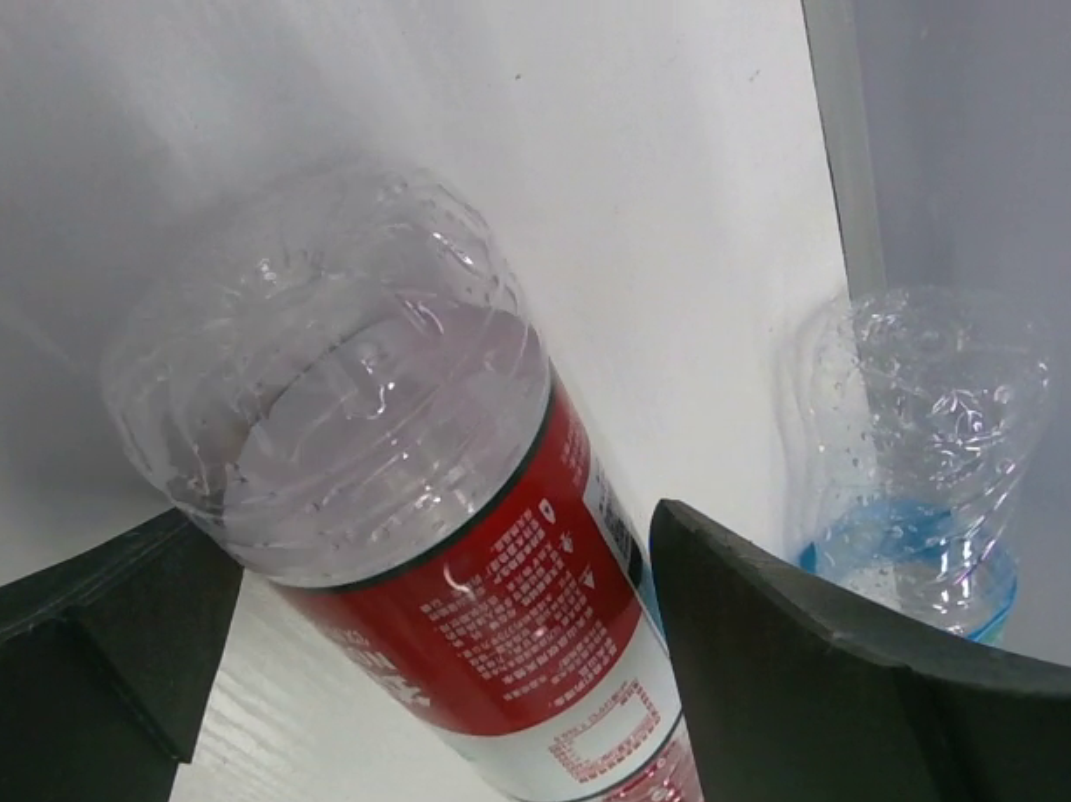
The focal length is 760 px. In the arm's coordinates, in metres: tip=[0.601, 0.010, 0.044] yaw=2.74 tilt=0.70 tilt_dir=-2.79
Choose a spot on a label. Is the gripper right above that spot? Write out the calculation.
Label: at (502, 633)
Spot straight below the gripper: (444, 512)
Error right in the image ≈ -0.009 m (measured parallel to the ground, though from here the point appears right of the landing spot)
Error up in the image ≈ -0.001 m
Image right, in the arm's axes = (cos(yaw), sin(yaw)) = (cos(2.74), sin(2.74)) = (-0.920, 0.391)
Image up, in the arm's axes = (-sin(yaw), cos(yaw)) = (-0.391, -0.920)
Move = error right · image right + error up · image up = -0.009 · (-0.920, 0.391) + (-0.001) · (-0.391, -0.920) = (0.009, -0.003) m
Goal = tip + move = (0.601, 0.010) + (0.009, -0.003) = (0.610, 0.007) m
Length of the move = √(0.009² + (-0.003)²) = 0.009 m
Lined up (within 0.02 m)? 0.009 < 0.02, so yes
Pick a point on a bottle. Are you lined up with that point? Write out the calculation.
Bottle: at (341, 409)
Spot straight below the gripper: (444, 512)
Error right in the image ≈ -0.027 m
Error up in the image ≈ 0.036 m
Image right, in the arm's axes = (cos(yaw), sin(yaw)) = (cos(2.74), sin(2.74)) = (-0.920, 0.391)
Image up, in the arm's axes = (-sin(yaw), cos(yaw)) = (-0.391, -0.920)
Move = error right · image right + error up · image up = -0.027 · (-0.920, 0.391) + 0.036 · (-0.391, -0.920) = (0.011, -0.044) m
Goal = tip + move = (0.601, 0.010) + (0.011, -0.044) = (0.612, -0.034) m
Length of the move = √(0.011² + (-0.044)²) = 0.045 m
Lined up (within 0.02 m)? 0.045 ≥ 0.02, so no
